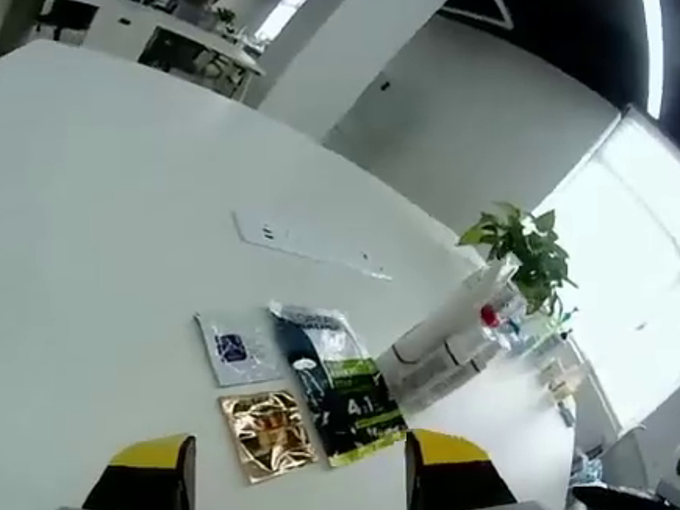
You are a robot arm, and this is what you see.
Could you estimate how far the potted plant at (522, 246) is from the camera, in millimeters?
Roughly 893 millimeters from the viewpoint.
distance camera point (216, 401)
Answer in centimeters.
That's 19.3 centimeters.
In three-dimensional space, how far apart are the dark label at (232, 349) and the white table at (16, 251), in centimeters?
approx 18.6 centimeters
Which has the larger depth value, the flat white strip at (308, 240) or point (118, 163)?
That would be the flat white strip at (308, 240).
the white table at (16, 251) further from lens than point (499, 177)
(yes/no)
no
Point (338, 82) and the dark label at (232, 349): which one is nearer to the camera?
I'd say the dark label at (232, 349).
